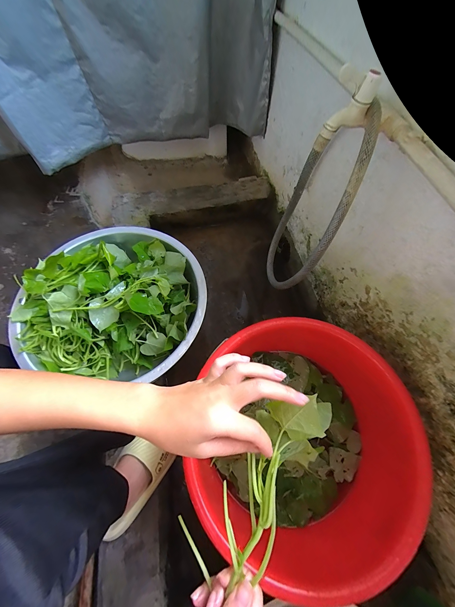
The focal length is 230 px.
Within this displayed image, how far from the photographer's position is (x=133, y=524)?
467 millimetres

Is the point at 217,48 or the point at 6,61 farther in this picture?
the point at 217,48

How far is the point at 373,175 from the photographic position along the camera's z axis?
42.0 cm

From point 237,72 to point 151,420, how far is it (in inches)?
42.56

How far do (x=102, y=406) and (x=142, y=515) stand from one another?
0.420 meters

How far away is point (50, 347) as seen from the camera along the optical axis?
508 millimetres

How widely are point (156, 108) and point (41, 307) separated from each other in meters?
0.761

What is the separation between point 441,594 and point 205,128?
1.399m

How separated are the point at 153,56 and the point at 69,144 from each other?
38.0 centimetres

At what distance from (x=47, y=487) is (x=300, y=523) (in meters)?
0.389

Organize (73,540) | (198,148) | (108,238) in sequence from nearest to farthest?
(73,540), (108,238), (198,148)

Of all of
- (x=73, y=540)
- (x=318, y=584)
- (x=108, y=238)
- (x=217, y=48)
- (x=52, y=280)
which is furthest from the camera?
(x=217, y=48)

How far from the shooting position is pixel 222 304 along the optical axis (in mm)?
822

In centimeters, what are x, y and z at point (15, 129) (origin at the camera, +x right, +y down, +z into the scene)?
(-58.0, -47.8, 63.5)

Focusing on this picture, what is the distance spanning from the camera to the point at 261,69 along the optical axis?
73.8 centimetres

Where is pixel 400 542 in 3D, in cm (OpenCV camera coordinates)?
(21.9, 30.2, 30.1)

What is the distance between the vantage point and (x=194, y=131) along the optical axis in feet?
2.910

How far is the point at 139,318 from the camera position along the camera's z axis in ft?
1.739

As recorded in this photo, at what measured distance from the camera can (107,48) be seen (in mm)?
630

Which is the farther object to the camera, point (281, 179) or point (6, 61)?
point (281, 179)

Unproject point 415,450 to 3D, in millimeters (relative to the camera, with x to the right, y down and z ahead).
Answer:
(276, 214, 345)

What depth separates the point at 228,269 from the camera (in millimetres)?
872

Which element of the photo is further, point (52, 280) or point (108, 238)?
point (108, 238)
